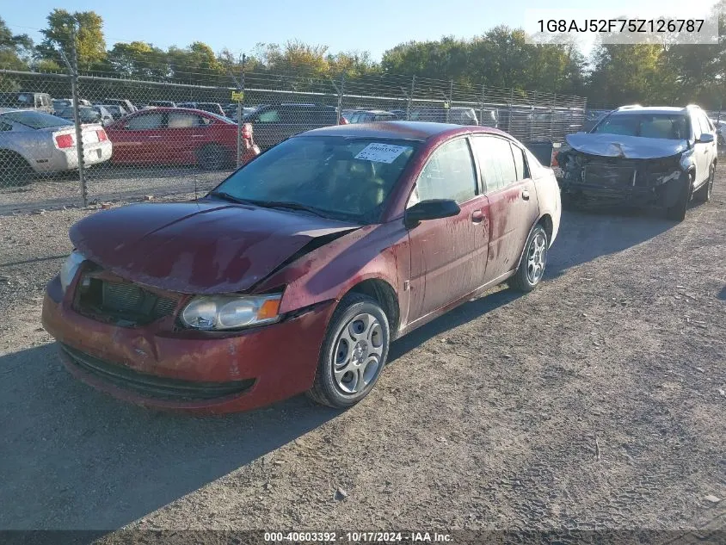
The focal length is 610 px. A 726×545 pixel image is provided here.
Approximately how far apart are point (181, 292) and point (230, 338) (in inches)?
13.4

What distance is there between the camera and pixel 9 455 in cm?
310

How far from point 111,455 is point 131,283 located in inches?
35.1

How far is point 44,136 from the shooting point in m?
11.4

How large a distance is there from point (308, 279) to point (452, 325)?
219 cm

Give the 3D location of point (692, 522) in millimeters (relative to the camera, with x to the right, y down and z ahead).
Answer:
(1479, 1121, 2753)

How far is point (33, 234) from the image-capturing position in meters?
7.59

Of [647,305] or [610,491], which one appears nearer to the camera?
[610,491]

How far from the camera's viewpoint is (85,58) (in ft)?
107

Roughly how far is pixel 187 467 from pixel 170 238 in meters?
1.21

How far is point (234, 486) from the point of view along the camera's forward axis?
9.61 feet

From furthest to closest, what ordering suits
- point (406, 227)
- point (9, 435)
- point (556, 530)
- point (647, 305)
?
point (647, 305)
point (406, 227)
point (9, 435)
point (556, 530)

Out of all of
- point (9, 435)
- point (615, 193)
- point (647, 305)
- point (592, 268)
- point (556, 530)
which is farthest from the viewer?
point (615, 193)

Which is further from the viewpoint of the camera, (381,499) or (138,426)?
(138,426)

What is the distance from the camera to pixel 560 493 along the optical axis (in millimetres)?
2930

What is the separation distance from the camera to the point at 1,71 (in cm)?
766

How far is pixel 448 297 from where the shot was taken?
14.9 feet

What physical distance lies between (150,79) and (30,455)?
779 inches

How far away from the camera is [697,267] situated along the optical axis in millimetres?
7046

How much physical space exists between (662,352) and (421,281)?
2.02 metres

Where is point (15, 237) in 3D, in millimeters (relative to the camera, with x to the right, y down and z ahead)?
(-4222, -428, 7427)

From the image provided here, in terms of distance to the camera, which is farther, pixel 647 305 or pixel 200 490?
pixel 647 305

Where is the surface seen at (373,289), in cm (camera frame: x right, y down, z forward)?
(7, 11, 383)
